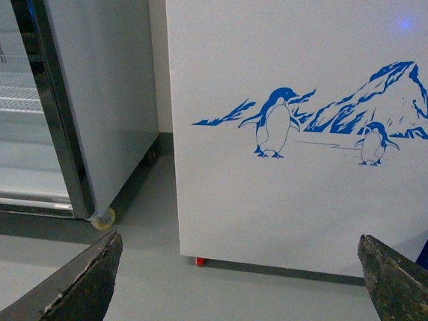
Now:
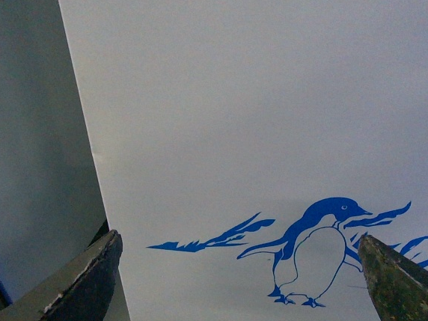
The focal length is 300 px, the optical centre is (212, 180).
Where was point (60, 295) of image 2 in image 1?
on the gripper
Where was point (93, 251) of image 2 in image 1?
on the gripper
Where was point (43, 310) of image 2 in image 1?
on the gripper
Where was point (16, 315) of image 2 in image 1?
on the gripper
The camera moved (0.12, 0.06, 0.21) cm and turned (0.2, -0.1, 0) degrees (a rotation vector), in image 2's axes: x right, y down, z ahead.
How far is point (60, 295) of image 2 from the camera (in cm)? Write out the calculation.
In image 1: it moves with the camera, so can't triangulate
Depth: about 6.9 cm
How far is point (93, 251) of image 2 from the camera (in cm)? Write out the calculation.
In image 1: it moves with the camera, so can't triangulate
Depth: about 8.6 cm
